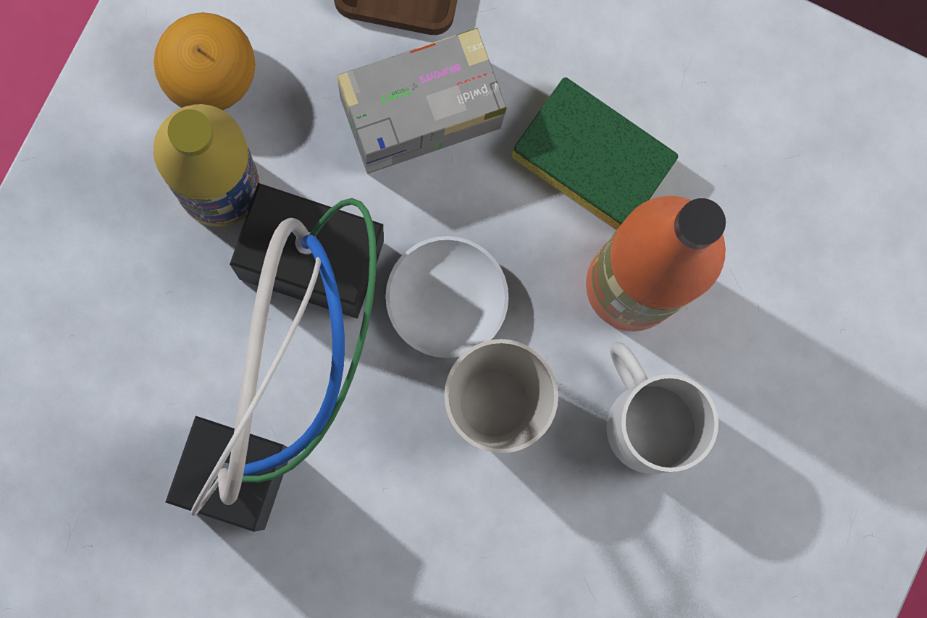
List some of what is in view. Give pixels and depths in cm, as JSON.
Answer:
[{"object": "bowl", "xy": [446, 296], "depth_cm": 133.9}, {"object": "bottle", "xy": [657, 262], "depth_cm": 112.7}]

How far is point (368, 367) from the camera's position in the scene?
1.334 meters

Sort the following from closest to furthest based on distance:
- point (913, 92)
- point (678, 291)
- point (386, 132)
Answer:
point (678, 291) < point (386, 132) < point (913, 92)

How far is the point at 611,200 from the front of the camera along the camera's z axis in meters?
1.325

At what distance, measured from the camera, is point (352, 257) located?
1.253 m

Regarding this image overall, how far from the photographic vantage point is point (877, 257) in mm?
1363

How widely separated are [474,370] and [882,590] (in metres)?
0.368

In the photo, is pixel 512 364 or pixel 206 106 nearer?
pixel 206 106

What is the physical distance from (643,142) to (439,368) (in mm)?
242

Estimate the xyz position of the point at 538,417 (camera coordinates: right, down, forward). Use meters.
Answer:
(0.057, 0.083, 1.284)

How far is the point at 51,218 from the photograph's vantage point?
133.6cm

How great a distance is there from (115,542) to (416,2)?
0.495 m

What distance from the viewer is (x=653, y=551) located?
1327 millimetres

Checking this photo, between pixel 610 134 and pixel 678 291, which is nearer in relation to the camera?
pixel 678 291

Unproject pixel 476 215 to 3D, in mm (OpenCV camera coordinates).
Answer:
(10, -76, 1352)

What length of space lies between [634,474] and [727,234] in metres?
0.209

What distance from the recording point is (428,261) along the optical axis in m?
1.338

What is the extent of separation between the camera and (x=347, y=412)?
132.9 cm
